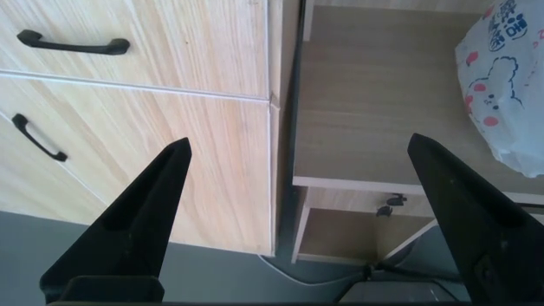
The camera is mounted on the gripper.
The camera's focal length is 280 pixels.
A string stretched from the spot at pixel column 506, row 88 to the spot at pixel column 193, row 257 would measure 1.019 m.
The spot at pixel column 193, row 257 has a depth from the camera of 1.053 m.
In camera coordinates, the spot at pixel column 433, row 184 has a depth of 0.114 m.
